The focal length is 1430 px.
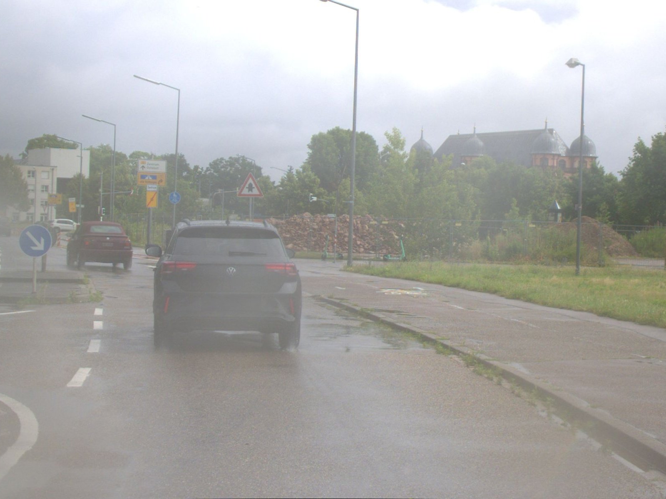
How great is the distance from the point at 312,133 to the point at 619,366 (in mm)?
28293

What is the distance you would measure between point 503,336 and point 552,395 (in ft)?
22.7

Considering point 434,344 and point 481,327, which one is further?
point 481,327

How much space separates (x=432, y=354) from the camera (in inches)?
685

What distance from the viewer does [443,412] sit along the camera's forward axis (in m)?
12.0

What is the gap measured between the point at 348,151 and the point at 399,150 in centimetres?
2612

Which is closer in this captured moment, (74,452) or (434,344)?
(74,452)

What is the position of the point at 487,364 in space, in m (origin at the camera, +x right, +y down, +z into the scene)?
(1.72, 1.27, 15.94)

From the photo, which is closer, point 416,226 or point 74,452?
point 74,452

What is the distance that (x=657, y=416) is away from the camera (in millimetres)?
11424

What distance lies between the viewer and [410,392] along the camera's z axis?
524 inches

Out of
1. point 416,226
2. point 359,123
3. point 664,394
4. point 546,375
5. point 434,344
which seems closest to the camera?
point 664,394

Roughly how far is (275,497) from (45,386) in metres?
5.70

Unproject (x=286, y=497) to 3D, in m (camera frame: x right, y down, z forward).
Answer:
(-0.27, 1.42, 8.23)

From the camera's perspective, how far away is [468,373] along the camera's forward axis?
15.3 metres

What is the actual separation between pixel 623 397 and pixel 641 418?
155cm

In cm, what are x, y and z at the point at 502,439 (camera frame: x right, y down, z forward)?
(125, 139, 1054)

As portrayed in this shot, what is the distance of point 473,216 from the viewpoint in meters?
69.2

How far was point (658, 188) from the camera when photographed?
54.1 meters

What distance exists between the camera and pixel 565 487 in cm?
853

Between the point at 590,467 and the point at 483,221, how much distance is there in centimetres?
5957

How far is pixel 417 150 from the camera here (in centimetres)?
6936

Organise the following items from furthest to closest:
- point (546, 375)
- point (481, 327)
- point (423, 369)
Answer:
point (481, 327) > point (423, 369) > point (546, 375)
